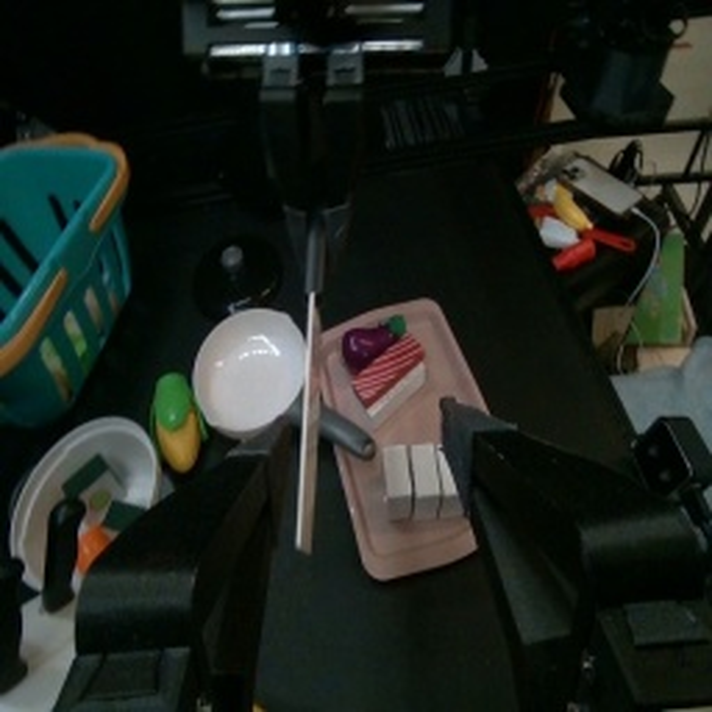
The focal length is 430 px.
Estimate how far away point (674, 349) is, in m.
1.113
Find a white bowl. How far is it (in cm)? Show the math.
Pixel: (248, 368)
Edge pixels: (212, 333), (286, 407)
Span in the image = √((286 − 212)² + (407 − 333)²) = 105 px
Physical span ≈ 10.7 cm
Depth = focal length × physical span ÷ span in the image = 430 × 10.7 ÷ 105 = 43.8 cm
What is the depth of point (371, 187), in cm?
63.1
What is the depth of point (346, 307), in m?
0.516
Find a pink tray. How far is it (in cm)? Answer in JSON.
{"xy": [390, 549], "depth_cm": 36.8}
